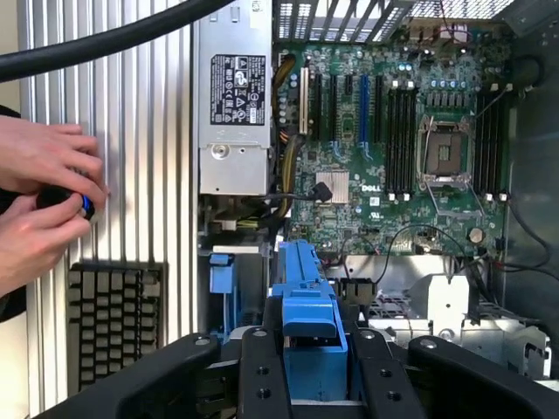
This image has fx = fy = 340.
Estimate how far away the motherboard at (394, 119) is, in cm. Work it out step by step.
Physical size ≈ 28.9 cm
Edge pixels: (393, 44), (398, 253)
Size in pixels = √((398 − 393)² + (253 − 44)²) = 209 px
Distance = focal length × physical size / size in pixels = 340 × 28.9 / 209 = 47.0 cm
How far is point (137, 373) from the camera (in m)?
0.086
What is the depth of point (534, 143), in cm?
43.1
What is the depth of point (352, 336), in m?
0.111
